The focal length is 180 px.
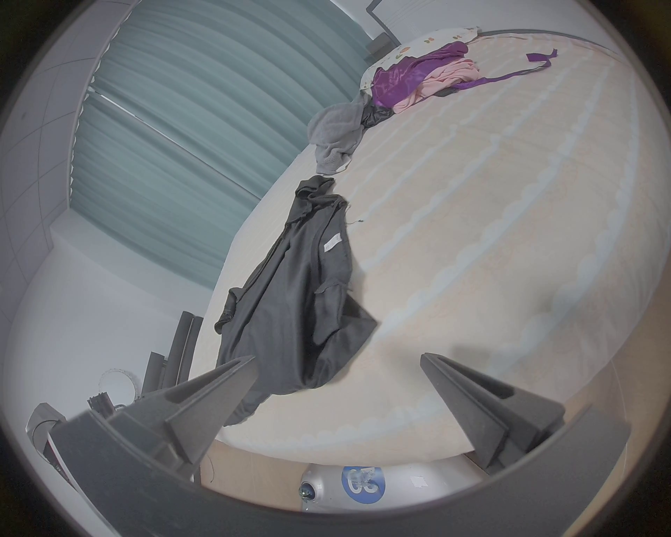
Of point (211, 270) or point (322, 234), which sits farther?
point (211, 270)

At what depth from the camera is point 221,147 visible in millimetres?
1191

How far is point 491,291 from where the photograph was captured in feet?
0.346

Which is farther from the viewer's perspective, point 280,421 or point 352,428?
point 280,421

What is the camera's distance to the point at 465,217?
0.142m

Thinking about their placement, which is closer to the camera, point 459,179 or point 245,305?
point 459,179

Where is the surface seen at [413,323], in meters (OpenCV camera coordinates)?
(0.065, 0.046, 0.140)

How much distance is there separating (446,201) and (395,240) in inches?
2.73

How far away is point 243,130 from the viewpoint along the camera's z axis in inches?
44.99

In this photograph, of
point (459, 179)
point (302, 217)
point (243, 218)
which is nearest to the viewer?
point (459, 179)

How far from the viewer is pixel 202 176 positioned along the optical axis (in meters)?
1.307

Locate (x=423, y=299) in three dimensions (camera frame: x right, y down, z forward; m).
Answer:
(0.075, 0.026, 0.143)

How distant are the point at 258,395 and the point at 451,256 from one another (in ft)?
1.030

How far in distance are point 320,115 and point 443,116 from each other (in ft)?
1.100

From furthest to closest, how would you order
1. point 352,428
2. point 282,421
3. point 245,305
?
point 245,305 → point 282,421 → point 352,428

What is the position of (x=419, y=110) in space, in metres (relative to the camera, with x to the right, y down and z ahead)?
(0.181, -0.340, 0.288)

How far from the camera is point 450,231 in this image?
0.491ft

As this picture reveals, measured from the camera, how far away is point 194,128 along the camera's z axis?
3.306 ft

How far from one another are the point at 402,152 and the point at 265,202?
0.968 m

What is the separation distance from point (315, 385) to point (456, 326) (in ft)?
0.427

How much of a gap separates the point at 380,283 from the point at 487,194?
0.140 meters

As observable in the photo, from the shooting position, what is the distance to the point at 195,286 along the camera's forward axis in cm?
217.9

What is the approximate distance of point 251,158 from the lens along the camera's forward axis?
1.321m
